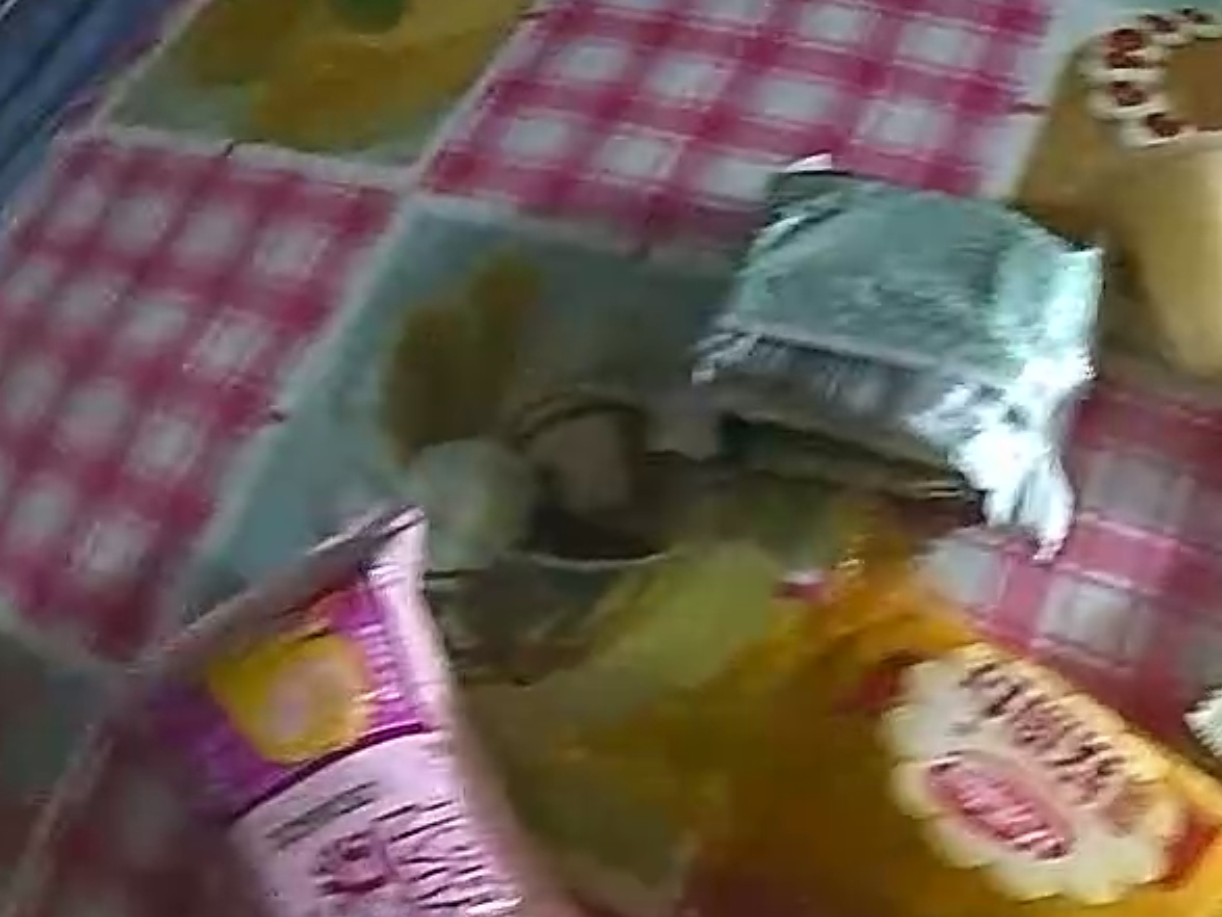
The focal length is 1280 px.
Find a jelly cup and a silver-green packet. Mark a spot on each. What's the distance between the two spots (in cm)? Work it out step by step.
Jelly cup: pixel (1220, 213), depth ~ 20.6 cm
Silver-green packet: pixel (900, 335), depth ~ 20.9 cm
Difference across the image ~ 6.1 cm
Depth difference = 20.9 - 20.6 = 0.3 cm
Distance = sqrt(difference across the image**2 + depth difference**2) = sqrt(6.1**2 + 0.3**2) = 6.1 cm
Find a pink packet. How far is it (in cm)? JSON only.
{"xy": [406, 861], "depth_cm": 17.3}
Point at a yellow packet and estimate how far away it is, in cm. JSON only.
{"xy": [1004, 820], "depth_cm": 16.0}
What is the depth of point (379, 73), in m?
0.292
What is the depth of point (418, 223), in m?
0.268
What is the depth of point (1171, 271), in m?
0.214
